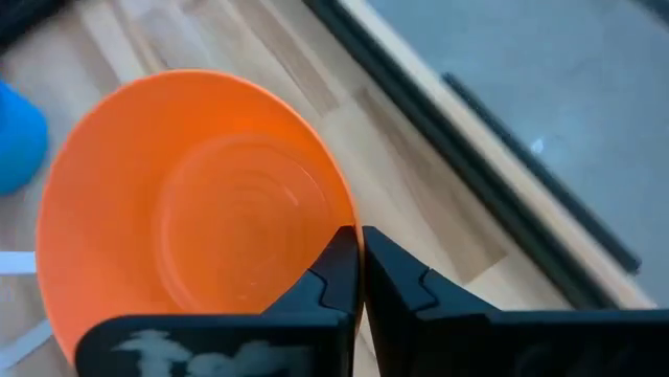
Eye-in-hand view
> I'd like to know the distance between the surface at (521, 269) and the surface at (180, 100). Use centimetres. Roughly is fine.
24 centimetres.
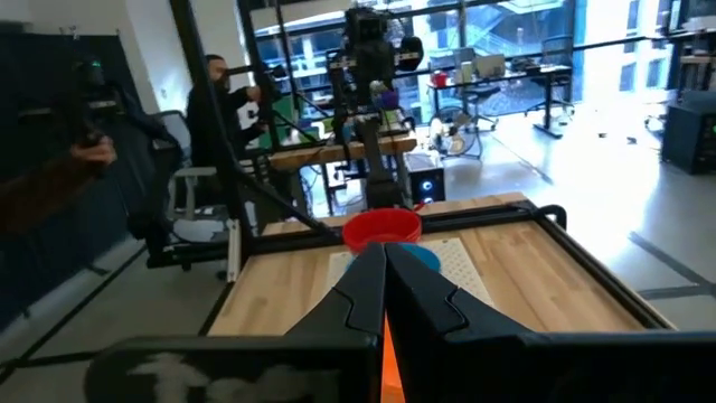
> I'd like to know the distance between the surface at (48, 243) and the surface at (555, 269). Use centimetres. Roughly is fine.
306 centimetres.
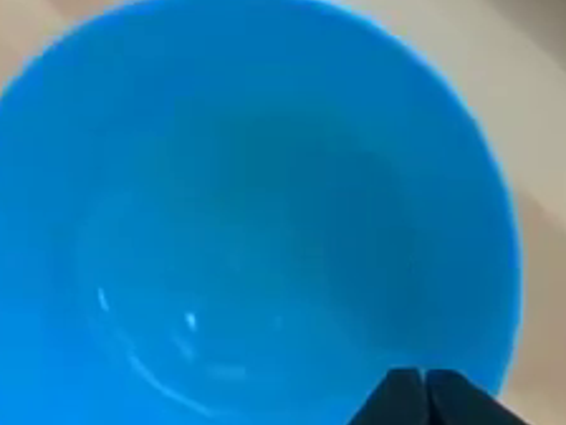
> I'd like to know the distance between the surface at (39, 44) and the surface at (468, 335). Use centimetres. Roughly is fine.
13 centimetres.
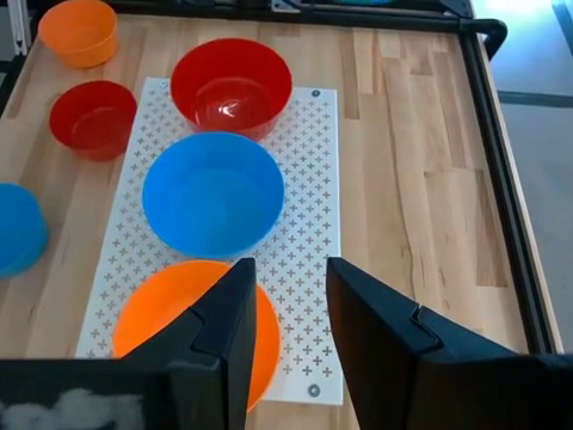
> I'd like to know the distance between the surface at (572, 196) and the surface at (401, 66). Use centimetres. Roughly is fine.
132 centimetres.
